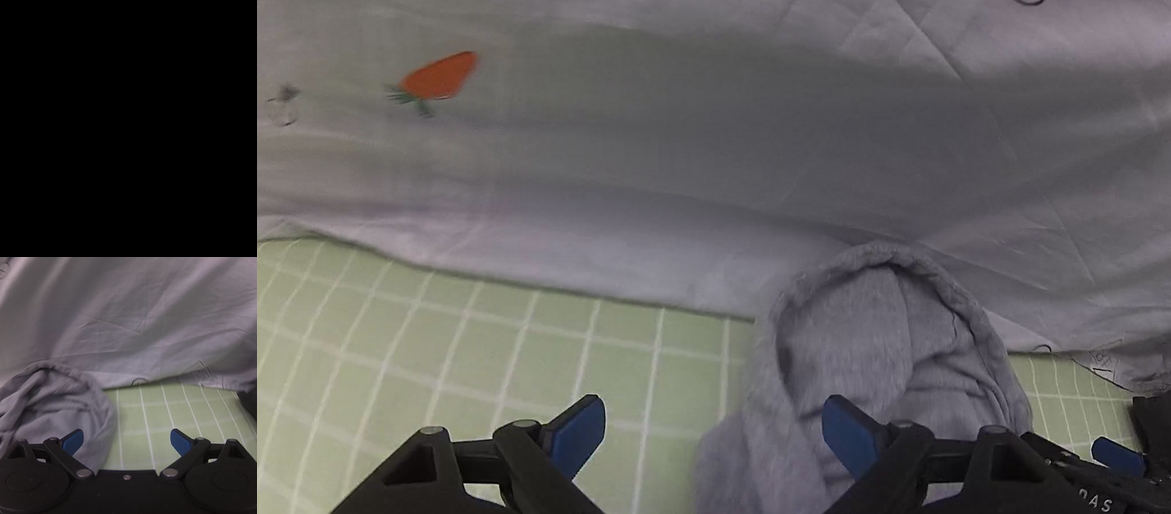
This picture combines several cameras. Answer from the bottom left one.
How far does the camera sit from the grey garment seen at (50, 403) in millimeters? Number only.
203
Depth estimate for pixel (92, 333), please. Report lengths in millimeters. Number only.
198
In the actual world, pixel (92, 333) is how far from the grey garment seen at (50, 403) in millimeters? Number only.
122
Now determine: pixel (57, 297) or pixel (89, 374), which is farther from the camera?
pixel (89, 374)
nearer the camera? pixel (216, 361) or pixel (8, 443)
pixel (8, 443)
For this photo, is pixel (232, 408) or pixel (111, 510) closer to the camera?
pixel (111, 510)
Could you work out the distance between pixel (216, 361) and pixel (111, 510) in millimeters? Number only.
250
